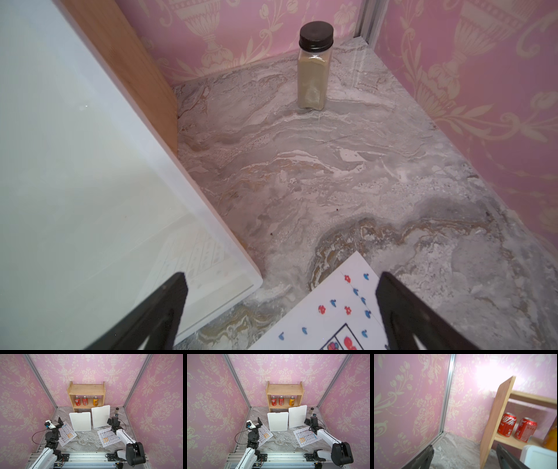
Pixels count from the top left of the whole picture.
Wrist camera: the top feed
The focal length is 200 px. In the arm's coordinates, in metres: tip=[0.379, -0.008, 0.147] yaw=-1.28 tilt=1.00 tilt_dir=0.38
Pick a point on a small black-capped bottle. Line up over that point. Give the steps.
Small black-capped bottle: pixel (314, 66)
Spot straight below the gripper: (297, 290)
Error right in the picture ≈ 0.037 m
Error up in the picture ≈ 0.243 m
Picture right, in the arm's axes = (cos(yaw), sin(yaw)) = (cos(-1.28), sin(-1.28)) = (0.287, -0.958)
Picture up, in the arm's axes = (-sin(yaw), cos(yaw)) = (0.958, 0.287)
Move = error right × picture right + error up × picture up = 0.037 × (0.287, -0.958) + 0.243 × (0.958, 0.287) = (0.243, 0.034) m
Goal = tip + move = (0.379, -0.008) + (0.243, 0.034) = (0.622, 0.026) m
Distance to move = √(0.243² + 0.034²) = 0.245 m
Lined up to begin with (within 0.02 m)? 0.245 ≥ 0.02, so no
